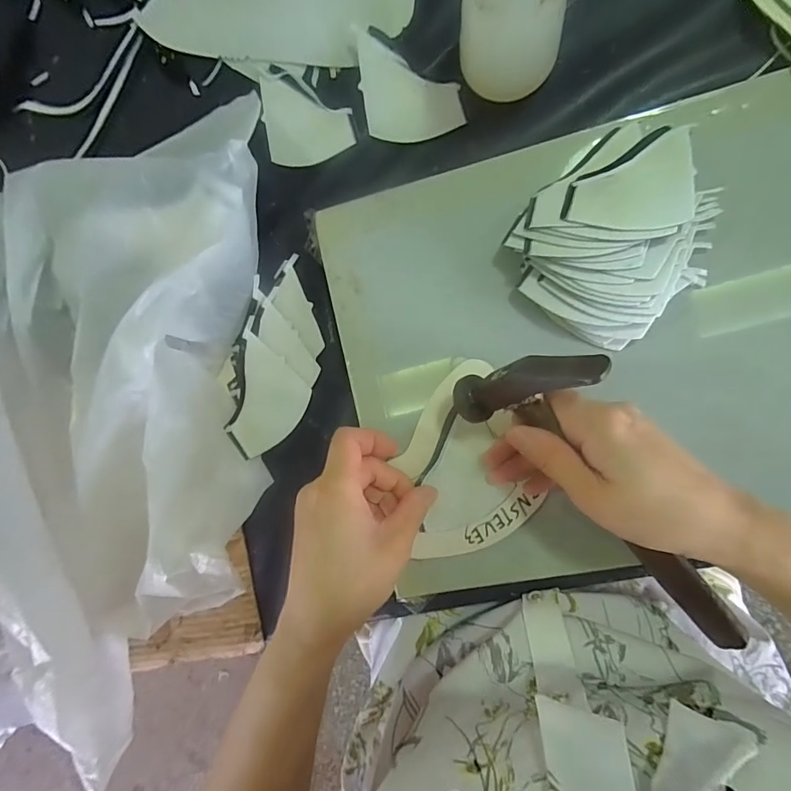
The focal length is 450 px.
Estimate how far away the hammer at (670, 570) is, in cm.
25.9
